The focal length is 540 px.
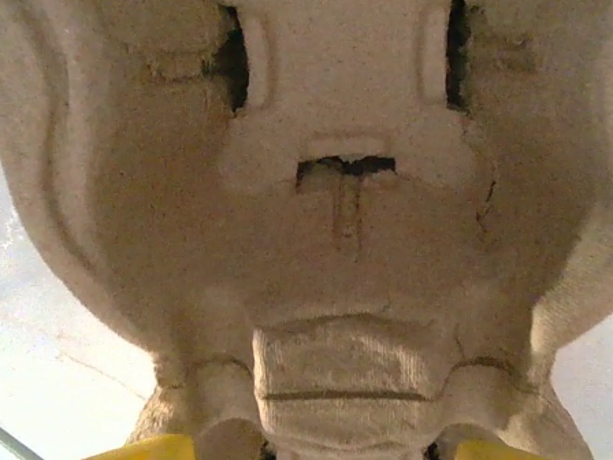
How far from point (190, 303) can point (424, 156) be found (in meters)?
0.060

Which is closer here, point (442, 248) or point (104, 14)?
point (104, 14)

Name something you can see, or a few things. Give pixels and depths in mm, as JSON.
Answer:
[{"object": "carrier", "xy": [348, 214], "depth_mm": 110}]

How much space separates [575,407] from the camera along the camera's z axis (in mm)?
174

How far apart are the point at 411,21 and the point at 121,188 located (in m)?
0.066

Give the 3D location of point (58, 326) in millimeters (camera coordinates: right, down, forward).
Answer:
(-84, 33, 181)

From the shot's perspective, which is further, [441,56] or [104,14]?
[441,56]

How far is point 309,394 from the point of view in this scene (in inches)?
3.67

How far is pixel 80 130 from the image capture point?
83mm

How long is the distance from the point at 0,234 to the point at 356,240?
12.7cm

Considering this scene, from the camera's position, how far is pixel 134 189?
0.315 feet

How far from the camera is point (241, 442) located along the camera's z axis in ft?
0.465

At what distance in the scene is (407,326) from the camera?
3.56 inches

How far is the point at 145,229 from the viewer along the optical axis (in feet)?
0.321

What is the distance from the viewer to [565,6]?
0.268ft

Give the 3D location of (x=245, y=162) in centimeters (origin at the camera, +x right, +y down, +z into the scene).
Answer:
(-1.4, -1.5, 12.5)

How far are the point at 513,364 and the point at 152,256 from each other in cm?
6.8

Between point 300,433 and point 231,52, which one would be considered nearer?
point 300,433
